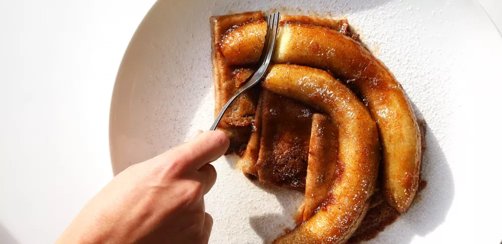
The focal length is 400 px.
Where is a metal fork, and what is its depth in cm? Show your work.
Pixel: (262, 64)
Endpoints: (214, 129), (279, 14)
Apparent size = √((279 - 214)² + (129 - 14)²) = 132 px
True size ≈ 10.5 cm
Depth = focal length × true size / apparent size = 400 × 10.5 / 132 = 31.8 cm
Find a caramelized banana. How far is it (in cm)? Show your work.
Pixel: (369, 90)
Endpoints: (289, 22), (419, 170)
Apparent size = √((419 - 289)² + (170 - 22)²) = 197 px
True size ≈ 15.2 cm
Depth = focal length × true size / apparent size = 400 × 15.2 / 197 = 30.9 cm
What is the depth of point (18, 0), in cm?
40.1
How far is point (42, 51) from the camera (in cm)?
39.6
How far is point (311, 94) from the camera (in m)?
0.311
